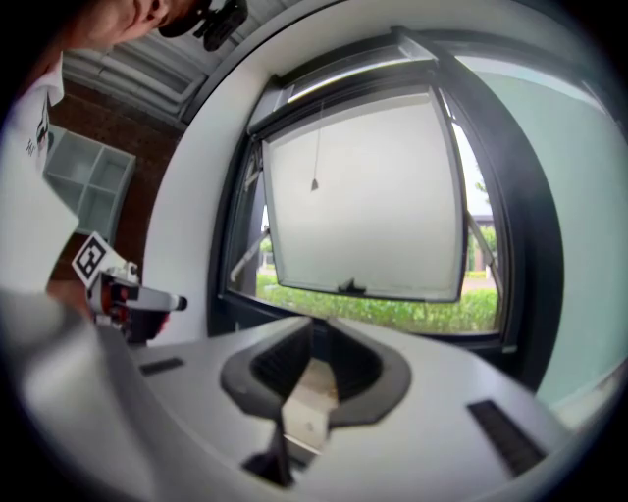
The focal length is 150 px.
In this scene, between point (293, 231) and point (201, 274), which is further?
point (293, 231)

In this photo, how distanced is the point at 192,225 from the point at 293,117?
23.56 inches

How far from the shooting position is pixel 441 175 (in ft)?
1.242

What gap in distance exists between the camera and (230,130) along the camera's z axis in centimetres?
56.0

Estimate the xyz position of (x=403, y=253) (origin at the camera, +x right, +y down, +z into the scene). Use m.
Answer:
(0.308, 0.023, 0.482)

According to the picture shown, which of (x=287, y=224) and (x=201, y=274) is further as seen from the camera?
(x=287, y=224)

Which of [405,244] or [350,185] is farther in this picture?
[350,185]

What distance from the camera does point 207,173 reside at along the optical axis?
0.498 metres

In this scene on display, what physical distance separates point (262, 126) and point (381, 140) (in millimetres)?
532

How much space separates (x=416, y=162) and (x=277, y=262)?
0.743m

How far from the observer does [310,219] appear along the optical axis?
2.107ft

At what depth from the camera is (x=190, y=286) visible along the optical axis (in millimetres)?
447

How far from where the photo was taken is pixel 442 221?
0.404m

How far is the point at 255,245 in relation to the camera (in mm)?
662

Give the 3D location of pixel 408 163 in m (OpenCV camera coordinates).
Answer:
(0.316, -0.290, 0.422)

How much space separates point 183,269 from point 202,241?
128 millimetres

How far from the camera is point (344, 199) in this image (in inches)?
21.82
